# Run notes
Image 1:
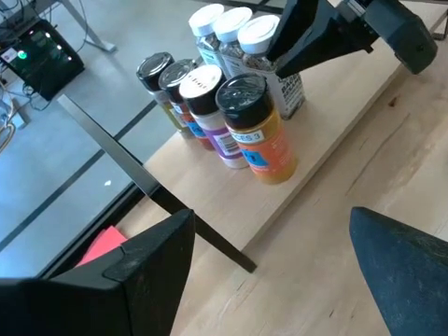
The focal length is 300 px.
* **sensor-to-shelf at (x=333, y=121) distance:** 33 cm
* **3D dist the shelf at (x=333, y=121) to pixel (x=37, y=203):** 203 cm
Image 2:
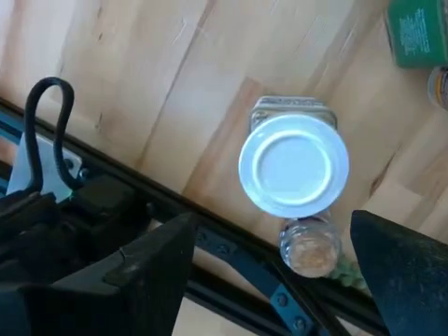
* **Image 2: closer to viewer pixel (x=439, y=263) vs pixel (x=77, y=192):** Pixel (x=439, y=263)
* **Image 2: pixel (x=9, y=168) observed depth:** 26 cm
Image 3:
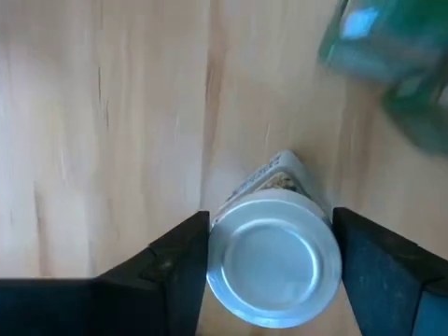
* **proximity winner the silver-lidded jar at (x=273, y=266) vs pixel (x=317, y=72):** The silver-lidded jar at (x=273, y=266)
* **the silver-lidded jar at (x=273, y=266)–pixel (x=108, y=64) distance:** 17 cm
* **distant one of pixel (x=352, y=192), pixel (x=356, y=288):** Pixel (x=352, y=192)
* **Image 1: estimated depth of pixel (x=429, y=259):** 6 cm
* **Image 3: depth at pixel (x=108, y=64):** 20 cm
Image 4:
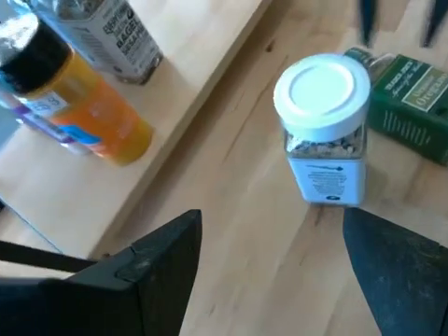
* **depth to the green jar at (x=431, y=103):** 18 cm
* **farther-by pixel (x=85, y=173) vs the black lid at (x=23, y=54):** 10 cm
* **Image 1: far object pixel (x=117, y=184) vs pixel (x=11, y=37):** Pixel (x=11, y=37)
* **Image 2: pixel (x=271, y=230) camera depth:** 25 cm
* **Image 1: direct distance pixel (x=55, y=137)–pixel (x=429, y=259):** 257 cm
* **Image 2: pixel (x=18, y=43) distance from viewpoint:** 24 cm
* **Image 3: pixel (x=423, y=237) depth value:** 18 cm
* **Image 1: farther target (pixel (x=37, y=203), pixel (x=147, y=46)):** Pixel (x=147, y=46)
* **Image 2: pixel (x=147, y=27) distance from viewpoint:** 22 cm
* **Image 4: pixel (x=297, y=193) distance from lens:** 23 cm
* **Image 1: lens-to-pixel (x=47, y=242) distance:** 168 cm
